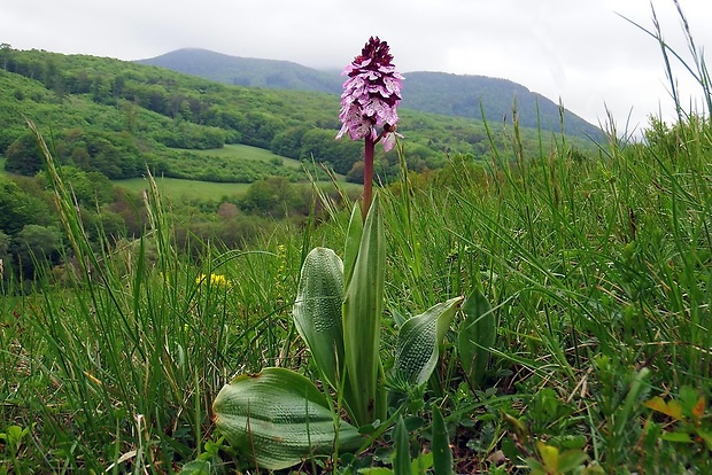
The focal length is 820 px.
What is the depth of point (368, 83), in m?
0.651
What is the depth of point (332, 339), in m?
0.619
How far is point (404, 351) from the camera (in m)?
0.611
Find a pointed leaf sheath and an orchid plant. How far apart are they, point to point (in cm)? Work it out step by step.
Pointed leaf sheath: pixel (364, 320), depth ≈ 58.6 cm
Orchid plant: pixel (340, 317), depth ≈ 62.6 cm
Difference across the image ≈ 1.8 cm
Depth difference = 62.6 - 58.6 = 4.0 cm
Total distance = √(difference across the image² + depth difference²) = √(1.8² + 4.0²) = 4.4 cm
